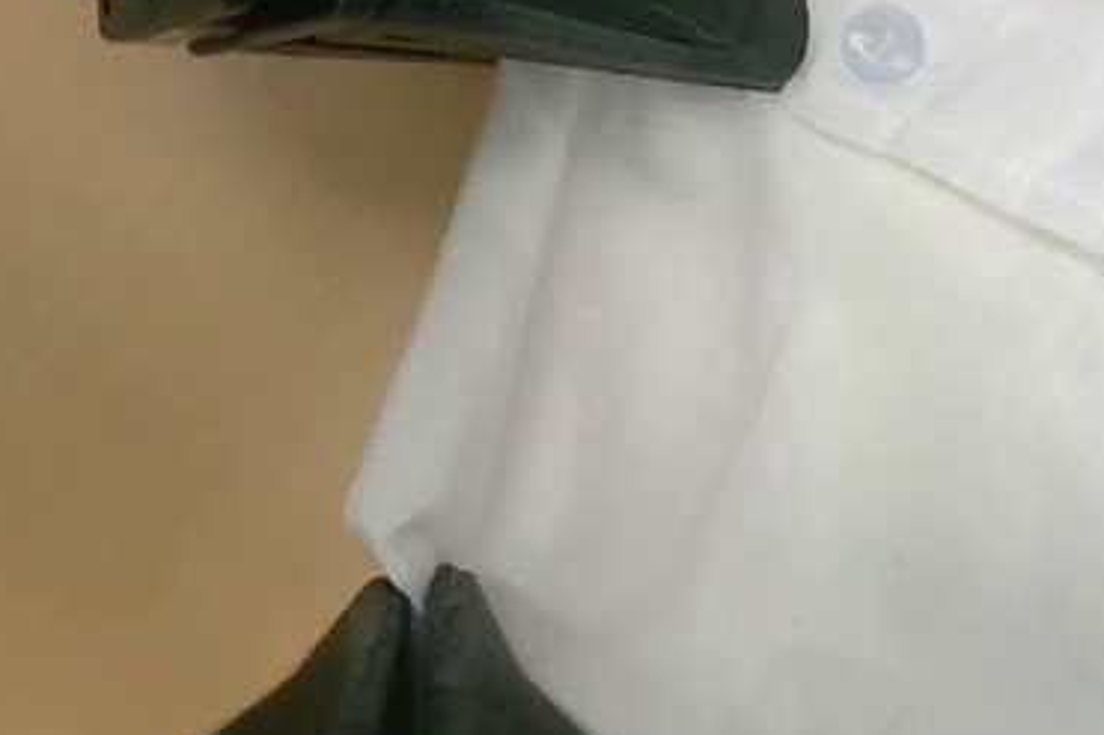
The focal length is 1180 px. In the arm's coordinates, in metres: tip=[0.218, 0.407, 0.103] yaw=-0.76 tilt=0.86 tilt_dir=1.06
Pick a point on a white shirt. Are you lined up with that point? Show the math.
White shirt: at (998, 322)
Where the gripper would land, going straight down: (526, 547)
Error right in the picture ≈ 0.075 m
Error up in the picture ≈ 0.036 m
Picture right, in the arm's axes = (cos(yaw), sin(yaw)) = (cos(-0.76), sin(-0.76)) = (0.725, -0.689)
Picture up, in the arm's axes = (-sin(yaw), cos(yaw)) = (0.689, 0.725)
Move = error right × picture right + error up × picture up = 0.075 × (0.725, -0.689) + 0.036 × (0.689, 0.725) = (0.079, -0.026) m
Goal = tip + move = (0.218, 0.407) + (0.079, -0.026) = (0.297, 0.381) m
Length of the move = √(0.079² + (-0.026)²) = 0.083 m
Lined up (within 0.02 m)? 0.083 ≥ 0.02, so no
